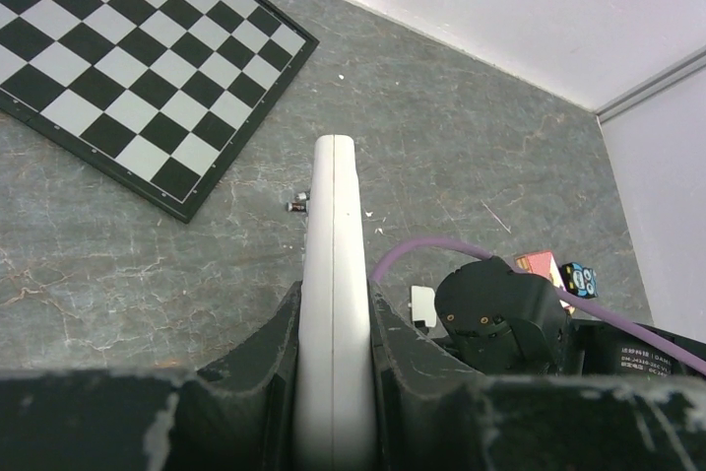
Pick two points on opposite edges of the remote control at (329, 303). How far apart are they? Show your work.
Real span ~ 1.7 cm
Endpoints: (300, 303), (367, 303)
Span in pixels = 367 - 300 = 67 px
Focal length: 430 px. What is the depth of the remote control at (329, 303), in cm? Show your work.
Depth = focal length * real span / span in pixels = 430 * 1.7 / 67 = 10.9 cm
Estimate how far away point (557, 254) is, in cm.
69.1
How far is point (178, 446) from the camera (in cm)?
4.0
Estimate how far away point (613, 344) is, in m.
0.269
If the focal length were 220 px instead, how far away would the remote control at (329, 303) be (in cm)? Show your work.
Depth = focal length * real span / span in pixels = 220 * 1.7 / 67 = 5.6 cm
